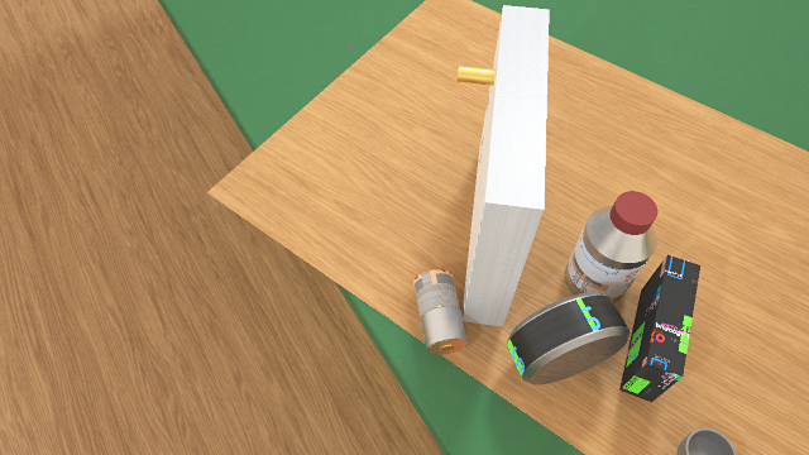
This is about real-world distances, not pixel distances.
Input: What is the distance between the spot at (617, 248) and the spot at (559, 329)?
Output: about 0.081m
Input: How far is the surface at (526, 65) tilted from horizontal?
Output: about 0 degrees
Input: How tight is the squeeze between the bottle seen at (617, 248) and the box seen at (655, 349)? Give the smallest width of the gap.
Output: about 0.012m
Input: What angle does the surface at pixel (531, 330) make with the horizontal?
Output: about 49 degrees
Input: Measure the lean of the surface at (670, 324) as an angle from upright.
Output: about 90 degrees
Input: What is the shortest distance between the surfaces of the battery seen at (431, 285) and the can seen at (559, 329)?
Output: about 0.032m
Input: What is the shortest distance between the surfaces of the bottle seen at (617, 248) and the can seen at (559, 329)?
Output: about 0.020m
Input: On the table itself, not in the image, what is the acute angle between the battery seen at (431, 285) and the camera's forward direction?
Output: about 9 degrees
